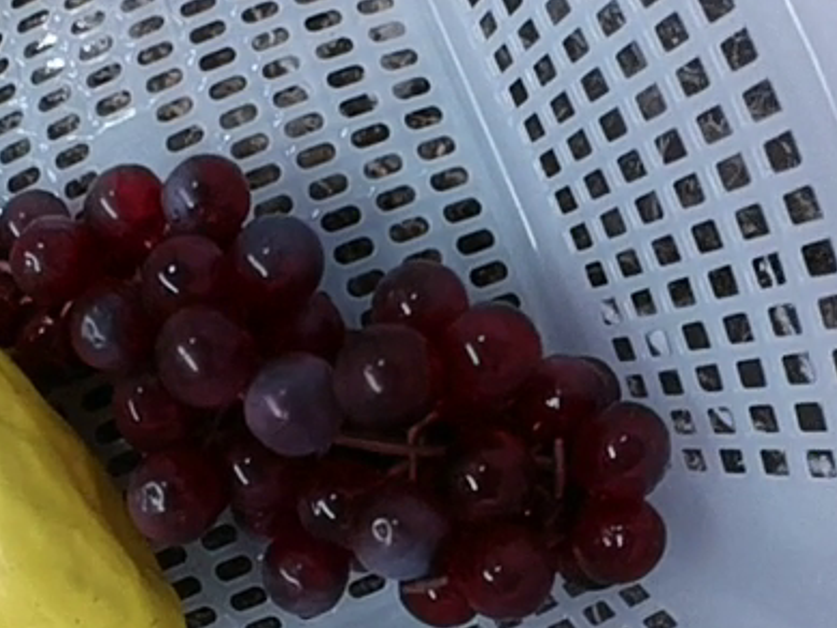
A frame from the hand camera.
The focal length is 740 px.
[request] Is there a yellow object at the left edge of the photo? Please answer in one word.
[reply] Yes
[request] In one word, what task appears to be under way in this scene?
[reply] Sorting
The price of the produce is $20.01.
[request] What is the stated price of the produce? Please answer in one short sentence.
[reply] The stated price of the produce is $20.01.
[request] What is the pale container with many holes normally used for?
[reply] Holding or draining items
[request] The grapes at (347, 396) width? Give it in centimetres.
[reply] approximately 1.9 cm
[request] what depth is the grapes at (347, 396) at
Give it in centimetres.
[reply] approximately 13.6 cm
